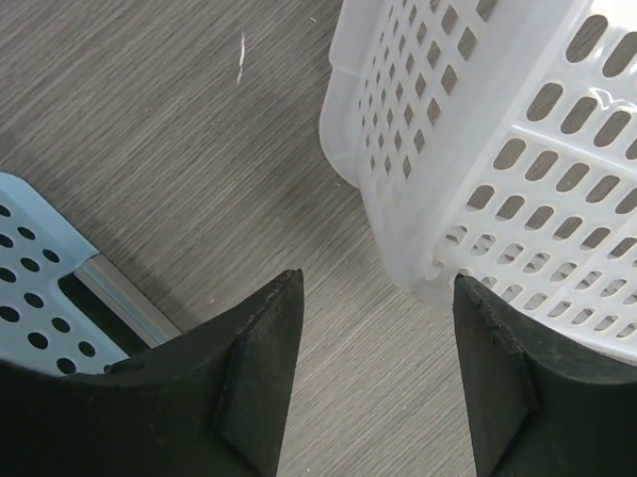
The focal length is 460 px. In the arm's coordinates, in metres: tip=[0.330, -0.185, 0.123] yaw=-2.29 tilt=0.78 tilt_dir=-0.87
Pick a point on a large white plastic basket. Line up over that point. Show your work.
Large white plastic basket: pixel (581, 131)
Spot straight below the gripper: (350, 240)
Error right in the picture ≈ 0.047 m
Error up in the picture ≈ 0.045 m
Picture right, in the arm's axes = (cos(yaw), sin(yaw)) = (cos(-2.29), sin(-2.29)) = (-0.659, -0.752)
Picture up, in the arm's axes = (-sin(yaw), cos(yaw)) = (0.752, -0.659)
Move = error right · picture right + error up · picture up = 0.047 · (-0.659, -0.752) + 0.045 · (0.752, -0.659) = (0.003, -0.065) m
Goal = tip + move = (0.330, -0.185) + (0.003, -0.065) = (0.333, -0.250) m
Distance to move = √(0.003² + (-0.065)²) = 0.065 m
Lined up before moving (within 0.02 m)? 0.065 ≥ 0.02, so no
